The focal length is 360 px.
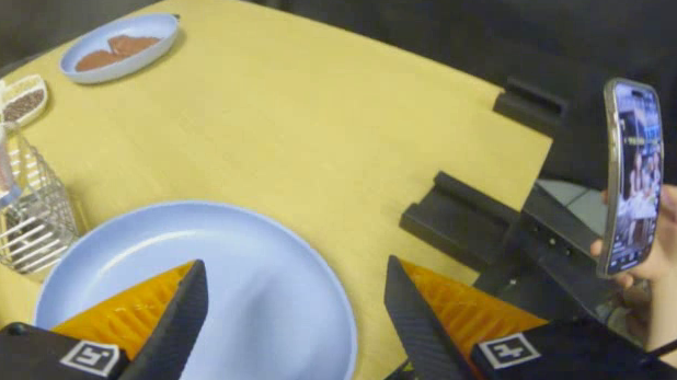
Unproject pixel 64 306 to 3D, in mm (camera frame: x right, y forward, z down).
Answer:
(-211, 212, 121)

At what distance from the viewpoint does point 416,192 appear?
12.79 inches

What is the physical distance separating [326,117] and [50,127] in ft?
1.20

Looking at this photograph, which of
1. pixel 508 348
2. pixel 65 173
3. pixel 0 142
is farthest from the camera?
pixel 65 173

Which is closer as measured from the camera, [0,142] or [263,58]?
[0,142]

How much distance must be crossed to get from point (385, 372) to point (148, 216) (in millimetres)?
232

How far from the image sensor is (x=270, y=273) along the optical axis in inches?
10.28

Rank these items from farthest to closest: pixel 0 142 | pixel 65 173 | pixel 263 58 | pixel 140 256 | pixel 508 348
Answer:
1. pixel 263 58
2. pixel 65 173
3. pixel 140 256
4. pixel 0 142
5. pixel 508 348

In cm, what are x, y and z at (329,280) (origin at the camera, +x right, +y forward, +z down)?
(-0.5, 24.6, 7.4)

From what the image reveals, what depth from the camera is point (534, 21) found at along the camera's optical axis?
634 mm

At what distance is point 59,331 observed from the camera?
0.255 ft

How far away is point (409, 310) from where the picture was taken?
123 millimetres

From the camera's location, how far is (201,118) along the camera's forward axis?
37.2cm

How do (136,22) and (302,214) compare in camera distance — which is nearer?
(302,214)

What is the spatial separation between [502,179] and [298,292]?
0.752ft

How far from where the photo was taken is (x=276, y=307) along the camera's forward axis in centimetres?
24.5

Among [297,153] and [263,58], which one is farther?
[263,58]

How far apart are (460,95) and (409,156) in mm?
132

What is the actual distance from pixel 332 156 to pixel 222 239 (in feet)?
0.46

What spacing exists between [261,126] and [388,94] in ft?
0.51

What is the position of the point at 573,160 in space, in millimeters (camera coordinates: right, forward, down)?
(639, 819, -58)

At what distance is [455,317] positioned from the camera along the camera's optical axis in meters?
0.11

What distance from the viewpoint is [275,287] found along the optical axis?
0.834ft
